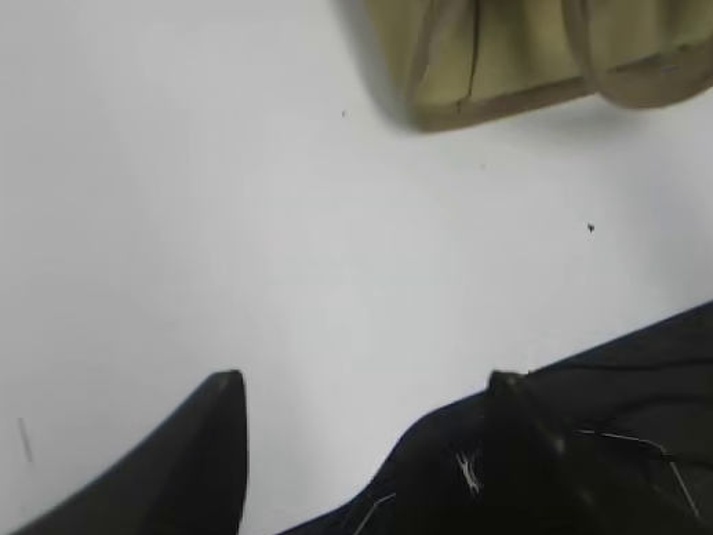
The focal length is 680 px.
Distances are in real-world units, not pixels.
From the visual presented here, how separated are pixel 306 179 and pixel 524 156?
125 mm

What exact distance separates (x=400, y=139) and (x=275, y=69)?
0.268 feet

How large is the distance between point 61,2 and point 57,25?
15 millimetres

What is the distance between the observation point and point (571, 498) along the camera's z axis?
8.1 cm

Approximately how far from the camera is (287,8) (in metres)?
0.39

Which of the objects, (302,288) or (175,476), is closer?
(175,476)

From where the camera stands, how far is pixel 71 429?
1.048 feet

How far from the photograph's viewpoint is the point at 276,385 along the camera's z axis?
335 millimetres

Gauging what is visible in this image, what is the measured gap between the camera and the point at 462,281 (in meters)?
0.36

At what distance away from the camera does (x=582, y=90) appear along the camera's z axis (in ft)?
1.26

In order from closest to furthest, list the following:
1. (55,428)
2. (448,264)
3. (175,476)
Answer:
(175,476), (55,428), (448,264)

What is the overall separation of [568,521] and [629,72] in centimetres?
32.4

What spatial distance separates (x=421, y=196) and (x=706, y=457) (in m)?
0.20

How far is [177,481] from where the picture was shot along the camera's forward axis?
82 millimetres

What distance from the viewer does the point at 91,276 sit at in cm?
33.8

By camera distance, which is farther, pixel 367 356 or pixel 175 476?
pixel 367 356

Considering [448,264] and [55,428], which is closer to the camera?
[55,428]

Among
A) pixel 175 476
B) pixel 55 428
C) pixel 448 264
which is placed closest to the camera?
pixel 175 476

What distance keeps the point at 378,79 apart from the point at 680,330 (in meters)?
0.21

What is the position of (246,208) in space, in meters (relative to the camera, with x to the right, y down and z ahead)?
(-0.058, -0.031, 0.357)

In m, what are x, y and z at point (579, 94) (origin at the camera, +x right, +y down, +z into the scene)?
(0.128, -0.100, 0.389)

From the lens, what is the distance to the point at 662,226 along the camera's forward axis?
382 mm

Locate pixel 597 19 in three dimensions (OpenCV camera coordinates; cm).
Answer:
(9.7, -10.0, 27.3)
